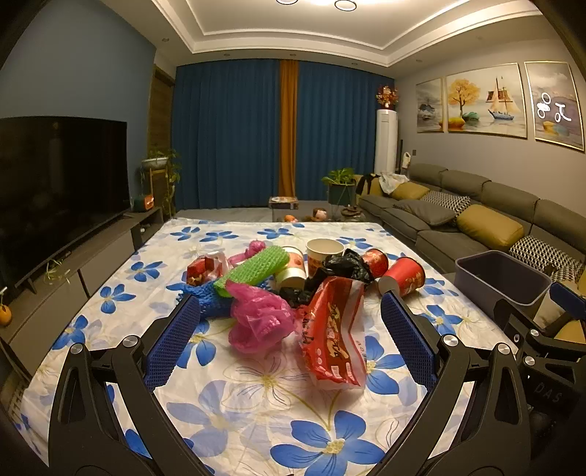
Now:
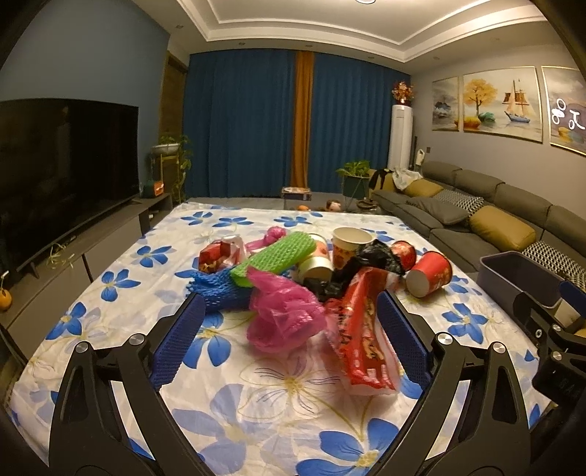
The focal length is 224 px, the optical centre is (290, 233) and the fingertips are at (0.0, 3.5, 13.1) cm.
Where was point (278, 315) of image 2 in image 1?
[252, 320]
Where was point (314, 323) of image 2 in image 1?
[283, 327]
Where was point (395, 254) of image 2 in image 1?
[366, 262]
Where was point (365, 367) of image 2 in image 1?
[329, 364]
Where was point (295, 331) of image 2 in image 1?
[265, 333]
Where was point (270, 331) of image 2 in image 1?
[247, 334]
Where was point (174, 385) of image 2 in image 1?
[168, 385]
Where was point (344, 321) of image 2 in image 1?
[306, 324]
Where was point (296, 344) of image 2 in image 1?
[268, 345]
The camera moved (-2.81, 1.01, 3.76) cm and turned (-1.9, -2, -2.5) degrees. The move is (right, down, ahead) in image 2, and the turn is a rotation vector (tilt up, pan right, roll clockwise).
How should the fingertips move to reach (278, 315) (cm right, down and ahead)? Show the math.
In image 1: (252, 320)
Lens distortion: too large to triangulate
Depth ≈ 21.6 cm
Right of the camera ≈ -1.2 cm
Down from the camera ≈ 8.3 cm
From the fingertips = (right, down, depth) − fingertips = (-1.2, 8.3, 21.6) − (0.0, 3.5, 13.1) = (-1.2, 4.8, 8.5) cm
Would closing now pinch that exact spot? no
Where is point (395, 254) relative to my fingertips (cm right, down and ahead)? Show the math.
In image 1: (366, 262)
Lens distortion: too large to triangulate
Depth ≈ 33.3 cm
Right of the camera ≈ 17.0 cm
Down from the camera ≈ 3.4 cm
From the fingertips = (right, down, depth) − fingertips = (17.0, 3.4, 33.3) − (0.0, 3.5, 13.1) = (17.0, -0.1, 20.2) cm
Would closing now pinch that exact spot? no
